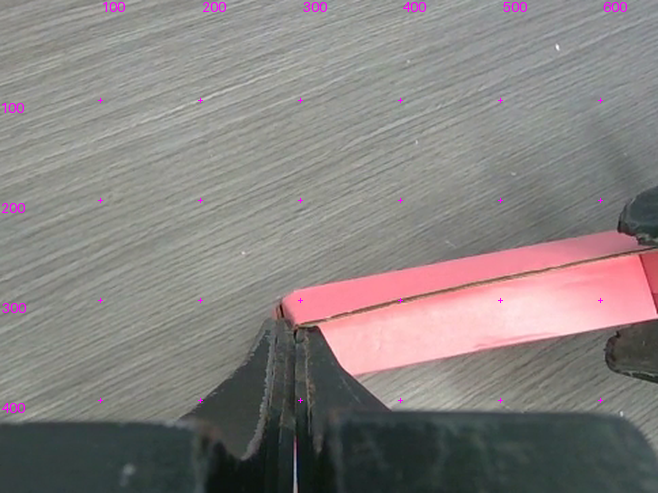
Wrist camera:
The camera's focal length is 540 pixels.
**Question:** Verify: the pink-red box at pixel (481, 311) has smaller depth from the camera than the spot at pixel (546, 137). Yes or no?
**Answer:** Yes.

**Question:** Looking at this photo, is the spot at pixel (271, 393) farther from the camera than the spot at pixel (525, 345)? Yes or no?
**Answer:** No.

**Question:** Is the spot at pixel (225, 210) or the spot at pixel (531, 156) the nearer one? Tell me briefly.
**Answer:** The spot at pixel (225, 210), I think.

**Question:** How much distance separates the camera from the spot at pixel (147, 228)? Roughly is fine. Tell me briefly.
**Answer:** 237 mm or so.

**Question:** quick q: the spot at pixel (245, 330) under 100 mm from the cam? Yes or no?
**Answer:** No.

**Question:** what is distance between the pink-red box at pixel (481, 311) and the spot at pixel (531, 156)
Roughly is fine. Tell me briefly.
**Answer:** roughly 159 mm

